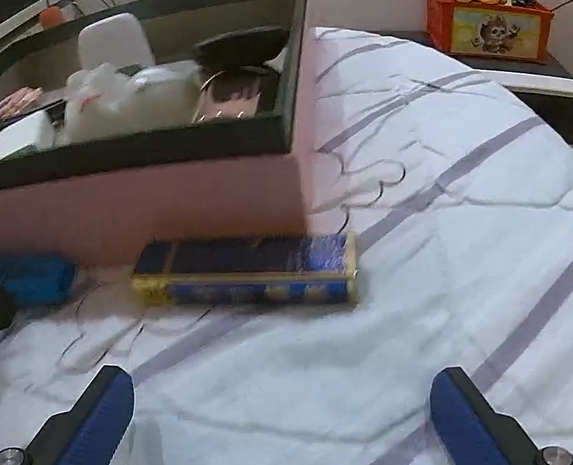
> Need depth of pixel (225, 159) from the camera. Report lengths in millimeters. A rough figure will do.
128 mm
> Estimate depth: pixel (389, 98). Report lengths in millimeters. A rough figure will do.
226 mm
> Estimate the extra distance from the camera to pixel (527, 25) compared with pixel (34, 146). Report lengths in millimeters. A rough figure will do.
664 mm
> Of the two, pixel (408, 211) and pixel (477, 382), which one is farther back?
Pixel (408, 211)
